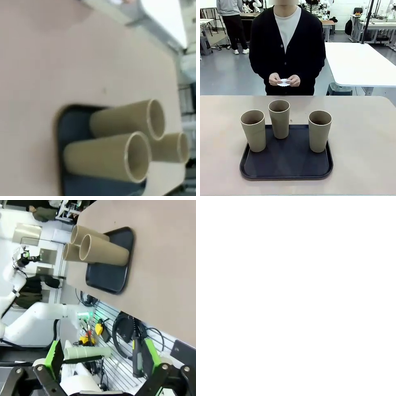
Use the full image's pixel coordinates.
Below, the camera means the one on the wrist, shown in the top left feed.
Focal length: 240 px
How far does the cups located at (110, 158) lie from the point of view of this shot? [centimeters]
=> 38.1 cm
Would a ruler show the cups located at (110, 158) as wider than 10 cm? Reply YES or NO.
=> NO
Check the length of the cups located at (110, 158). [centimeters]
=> 16.7 cm
